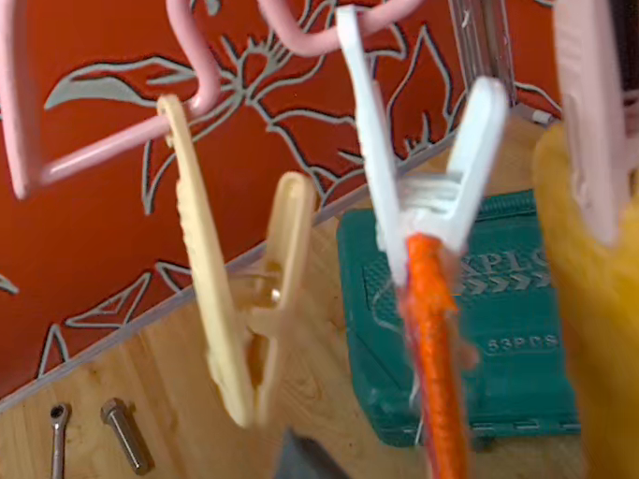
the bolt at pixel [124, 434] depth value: 559 mm
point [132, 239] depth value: 671 mm
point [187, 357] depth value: 615 mm
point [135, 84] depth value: 586 mm
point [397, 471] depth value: 521 mm
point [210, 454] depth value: 550 mm
